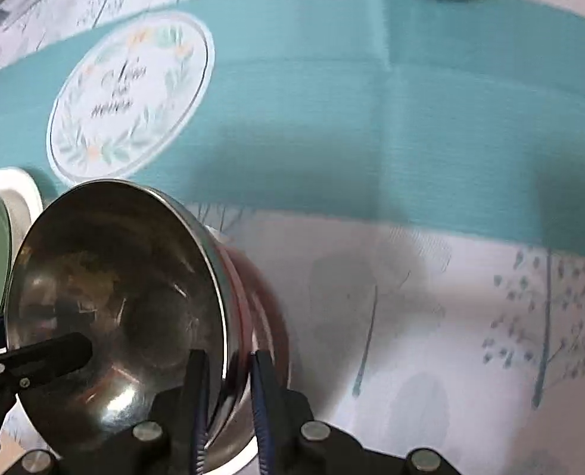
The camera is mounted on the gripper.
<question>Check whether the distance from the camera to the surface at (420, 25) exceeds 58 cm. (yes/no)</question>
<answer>No</answer>
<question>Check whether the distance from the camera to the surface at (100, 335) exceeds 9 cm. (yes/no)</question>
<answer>Yes</answer>
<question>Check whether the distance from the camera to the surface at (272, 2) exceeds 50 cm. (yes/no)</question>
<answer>No</answer>
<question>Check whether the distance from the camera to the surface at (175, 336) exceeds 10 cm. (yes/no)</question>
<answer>Yes</answer>
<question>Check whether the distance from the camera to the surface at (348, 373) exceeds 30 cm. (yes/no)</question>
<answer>No</answer>
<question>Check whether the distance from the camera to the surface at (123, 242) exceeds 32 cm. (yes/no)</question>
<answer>No</answer>
